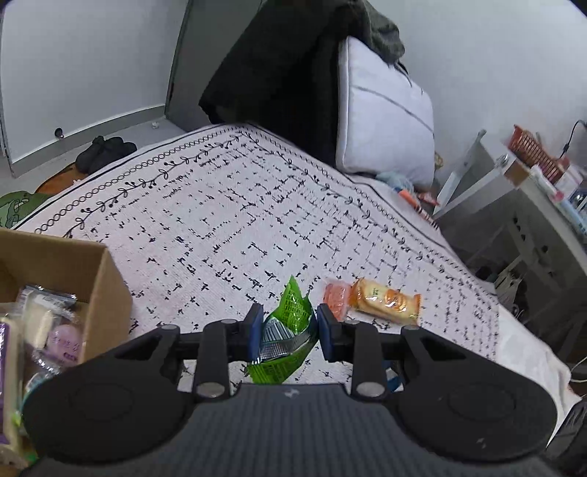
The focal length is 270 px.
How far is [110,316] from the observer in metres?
0.154

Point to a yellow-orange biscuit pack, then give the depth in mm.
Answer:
(385, 301), 302 mm

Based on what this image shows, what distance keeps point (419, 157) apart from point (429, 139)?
0.093 m

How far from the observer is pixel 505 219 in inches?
26.29

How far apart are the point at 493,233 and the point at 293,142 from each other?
2.295 ft

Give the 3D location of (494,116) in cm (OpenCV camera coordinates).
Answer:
(61.2, -39.3, 58.4)

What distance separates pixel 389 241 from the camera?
413 mm

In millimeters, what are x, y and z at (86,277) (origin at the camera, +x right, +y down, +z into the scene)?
(-166, 25, 175)

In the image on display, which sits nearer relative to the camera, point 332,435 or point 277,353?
point 332,435

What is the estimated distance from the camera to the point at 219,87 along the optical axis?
435mm

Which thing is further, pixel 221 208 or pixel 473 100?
pixel 473 100

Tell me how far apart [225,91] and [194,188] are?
224 millimetres

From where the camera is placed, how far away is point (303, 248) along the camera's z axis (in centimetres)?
34.1

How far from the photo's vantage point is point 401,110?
0.495 metres

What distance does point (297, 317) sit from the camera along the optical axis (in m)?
0.139

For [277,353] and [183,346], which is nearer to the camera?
[183,346]

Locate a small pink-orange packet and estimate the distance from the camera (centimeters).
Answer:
[338,297], 29.2 centimeters

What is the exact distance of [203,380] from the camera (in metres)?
0.064

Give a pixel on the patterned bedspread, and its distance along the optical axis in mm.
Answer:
(235, 206), 349 mm

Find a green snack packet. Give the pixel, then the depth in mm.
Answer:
(288, 332), 134 mm

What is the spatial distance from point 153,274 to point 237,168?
0.219m
